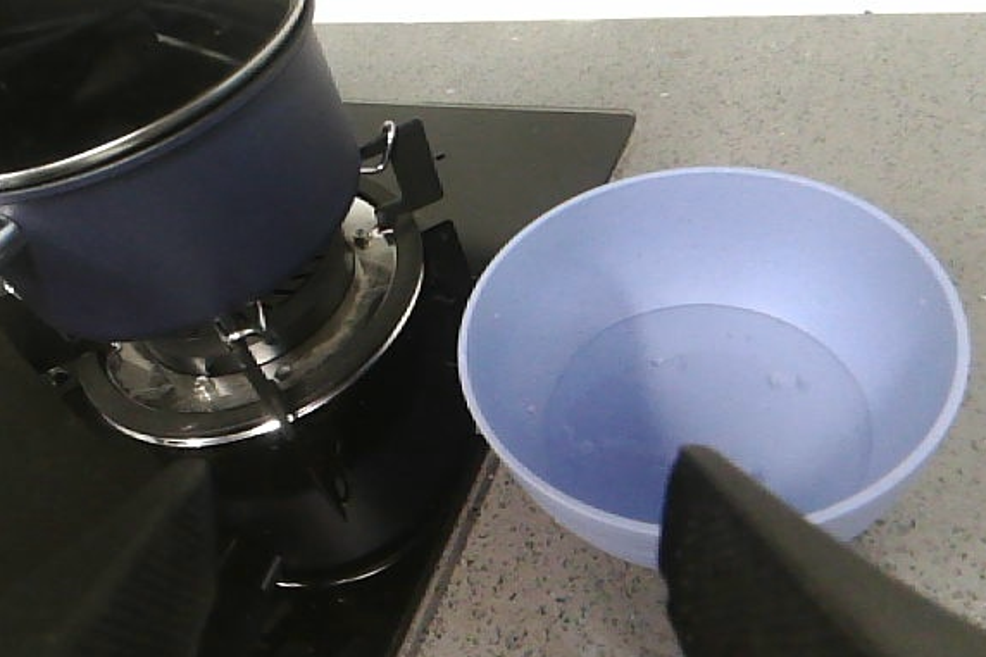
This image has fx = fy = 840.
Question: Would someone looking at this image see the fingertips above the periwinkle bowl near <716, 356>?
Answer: no

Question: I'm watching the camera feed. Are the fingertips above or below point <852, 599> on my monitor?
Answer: above

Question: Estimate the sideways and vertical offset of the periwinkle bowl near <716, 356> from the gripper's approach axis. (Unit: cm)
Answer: right 10.4 centimetres; down 6.7 centimetres

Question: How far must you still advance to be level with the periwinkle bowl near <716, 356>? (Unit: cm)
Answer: ~19.0 centimetres

